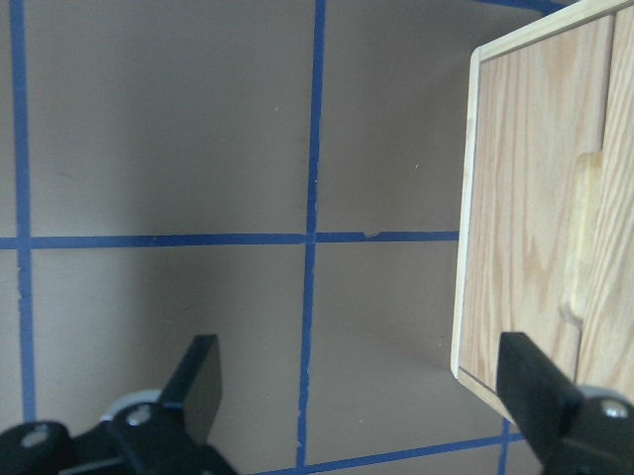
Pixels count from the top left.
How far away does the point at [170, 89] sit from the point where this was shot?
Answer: Around 38.9 cm
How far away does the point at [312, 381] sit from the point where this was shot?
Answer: Around 45.9 cm
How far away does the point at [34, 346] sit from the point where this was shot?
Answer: Around 38.8 cm
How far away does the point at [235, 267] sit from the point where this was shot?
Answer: Around 42.3 cm
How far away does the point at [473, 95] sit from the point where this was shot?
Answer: Around 45.5 cm
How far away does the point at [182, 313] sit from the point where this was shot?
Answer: Around 41.6 cm
